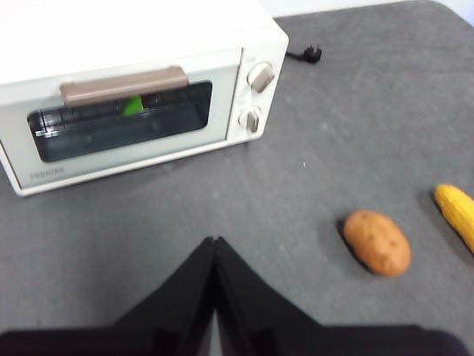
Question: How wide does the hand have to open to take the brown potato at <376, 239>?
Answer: 6.4 centimetres

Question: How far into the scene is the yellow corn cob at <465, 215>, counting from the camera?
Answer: 56.5 centimetres

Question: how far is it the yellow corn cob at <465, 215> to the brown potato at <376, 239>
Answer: 16.5 centimetres

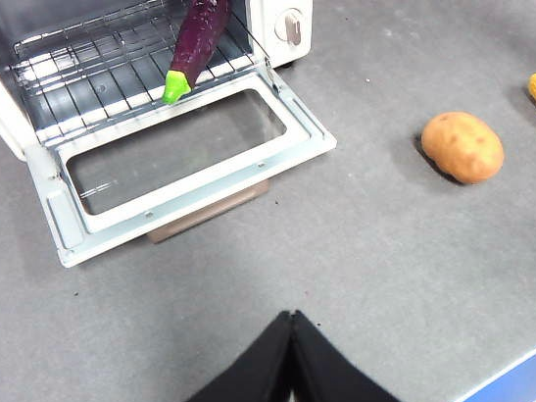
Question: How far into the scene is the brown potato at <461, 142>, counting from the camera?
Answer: 46.1 centimetres

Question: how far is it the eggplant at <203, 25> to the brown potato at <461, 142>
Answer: 29.3 centimetres

